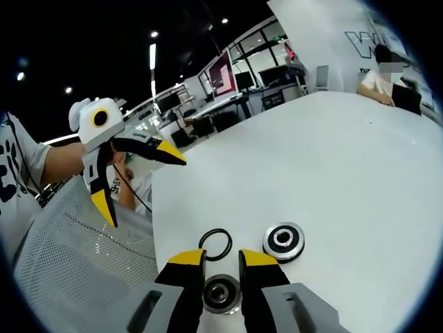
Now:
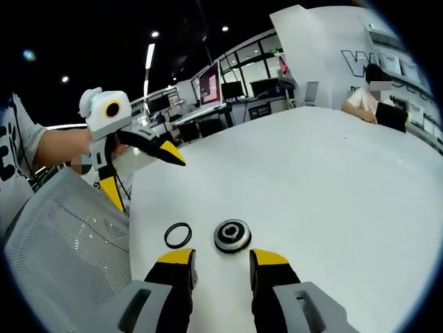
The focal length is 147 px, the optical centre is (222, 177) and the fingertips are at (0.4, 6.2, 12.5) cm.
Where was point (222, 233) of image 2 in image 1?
[274, 240]
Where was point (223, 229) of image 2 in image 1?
[274, 236]
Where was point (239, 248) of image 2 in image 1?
[294, 257]
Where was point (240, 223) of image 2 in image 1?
[291, 226]
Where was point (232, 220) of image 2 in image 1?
[283, 225]
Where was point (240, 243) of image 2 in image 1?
[295, 251]
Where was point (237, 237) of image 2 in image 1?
[291, 244]
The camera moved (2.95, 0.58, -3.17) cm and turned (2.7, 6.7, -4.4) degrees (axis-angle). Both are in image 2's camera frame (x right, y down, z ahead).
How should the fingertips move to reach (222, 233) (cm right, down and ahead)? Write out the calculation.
In image 1: (274, 240)
Lens distortion: too large to triangulate
Estimated depth ~ 15.9 cm
Right of the camera ~ 0.0 cm
Down from the camera ~ 6.4 cm
From the fingertips = (right, down, depth) - fingertips = (0.0, 6.4, 15.9) - (0.4, 6.2, 12.5) = (-0.4, 0.2, 3.4) cm
Is that point where the fingertips would close? no
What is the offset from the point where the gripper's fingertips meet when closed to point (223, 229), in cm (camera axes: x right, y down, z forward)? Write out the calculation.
In image 1: (274, 236)
Lens distortion: too large to triangulate
Estimated depth ~ 16.2 cm
Right of the camera ~ 0.1 cm
Down from the camera ~ 6.1 cm
From the fingertips = (right, down, depth) - fingertips = (0.1, 6.1, 16.2) - (0.4, 6.2, 12.5) = (-0.3, -0.1, 3.7) cm
Is that point where the fingertips would close? no
